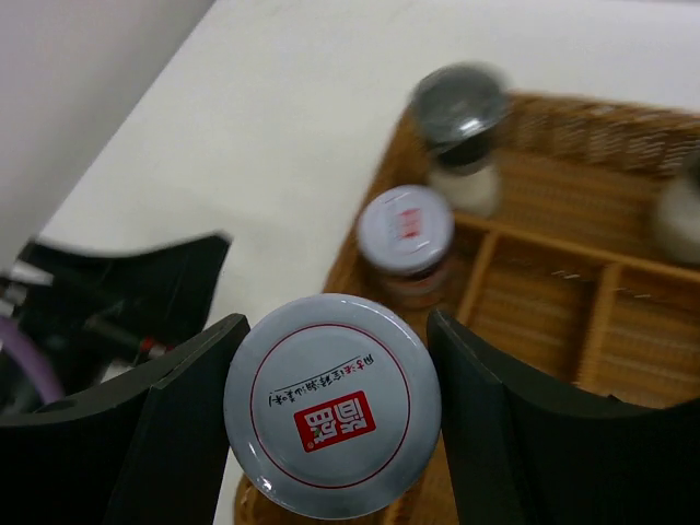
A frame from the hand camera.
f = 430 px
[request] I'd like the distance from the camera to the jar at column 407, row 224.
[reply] About 11.4 inches.
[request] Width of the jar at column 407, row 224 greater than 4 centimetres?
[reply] yes
